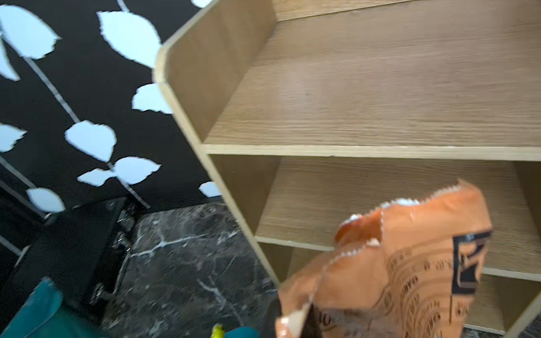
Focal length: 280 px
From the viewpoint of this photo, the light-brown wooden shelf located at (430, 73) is 232mm away.
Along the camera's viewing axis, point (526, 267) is 247mm out.
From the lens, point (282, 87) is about 281mm away.
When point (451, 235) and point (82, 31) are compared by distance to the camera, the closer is point (451, 235).
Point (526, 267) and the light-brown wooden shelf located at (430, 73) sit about 187mm from each other.
